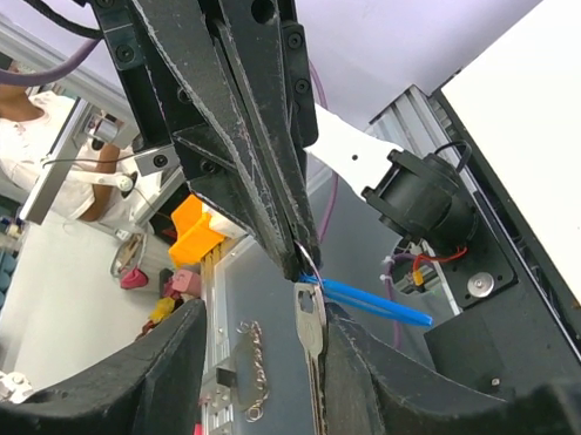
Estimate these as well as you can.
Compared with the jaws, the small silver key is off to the right.
